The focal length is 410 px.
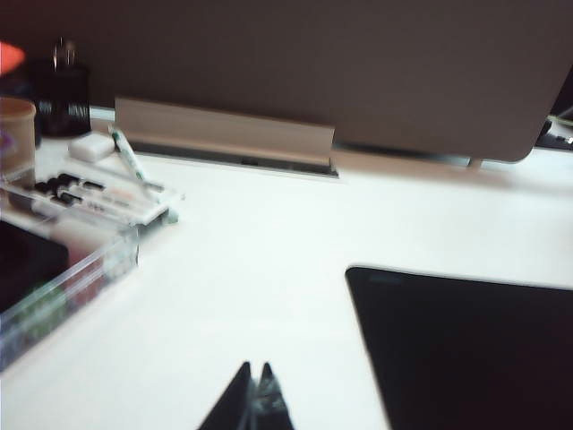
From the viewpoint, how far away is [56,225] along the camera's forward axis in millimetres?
356

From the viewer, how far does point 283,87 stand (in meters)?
0.69

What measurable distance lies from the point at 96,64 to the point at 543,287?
2.323 feet

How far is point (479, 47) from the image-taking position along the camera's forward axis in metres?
0.69

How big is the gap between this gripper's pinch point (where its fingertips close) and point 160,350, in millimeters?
234

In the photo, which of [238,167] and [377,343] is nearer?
[377,343]

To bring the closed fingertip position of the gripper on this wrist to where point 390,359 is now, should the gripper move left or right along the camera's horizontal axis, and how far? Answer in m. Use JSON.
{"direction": "right", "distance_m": 0.087}

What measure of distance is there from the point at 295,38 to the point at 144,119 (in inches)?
10.91

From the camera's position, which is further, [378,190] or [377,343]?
[378,190]

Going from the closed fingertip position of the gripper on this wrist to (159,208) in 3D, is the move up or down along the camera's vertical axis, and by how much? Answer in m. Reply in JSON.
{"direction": "up", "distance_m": 0.046}

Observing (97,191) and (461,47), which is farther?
(461,47)

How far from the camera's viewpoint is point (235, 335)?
1.073ft

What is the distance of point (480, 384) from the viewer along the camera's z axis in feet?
1.05

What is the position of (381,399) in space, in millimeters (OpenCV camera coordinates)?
(63, 133, 295)

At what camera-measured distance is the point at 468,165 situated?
83.0 cm

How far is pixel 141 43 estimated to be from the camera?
25.24 inches

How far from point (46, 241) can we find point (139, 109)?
40.6 centimetres

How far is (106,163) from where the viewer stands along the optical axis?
562 mm

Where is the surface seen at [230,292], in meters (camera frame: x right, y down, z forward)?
(-0.058, 0.070, 0.372)

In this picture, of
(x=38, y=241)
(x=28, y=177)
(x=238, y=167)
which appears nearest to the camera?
(x=38, y=241)

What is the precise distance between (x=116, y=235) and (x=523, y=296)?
41.9 centimetres

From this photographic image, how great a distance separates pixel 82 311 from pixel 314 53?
528 millimetres

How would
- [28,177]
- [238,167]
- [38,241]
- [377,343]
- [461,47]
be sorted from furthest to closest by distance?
[461,47]
[238,167]
[28,177]
[377,343]
[38,241]

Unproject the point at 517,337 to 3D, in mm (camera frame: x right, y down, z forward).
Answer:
(208, 113, 380)

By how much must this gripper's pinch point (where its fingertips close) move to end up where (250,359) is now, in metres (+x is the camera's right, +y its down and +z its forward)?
(-0.024, 0.071, 0.214)

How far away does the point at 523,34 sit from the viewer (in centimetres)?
68.9

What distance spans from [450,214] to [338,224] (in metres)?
0.20
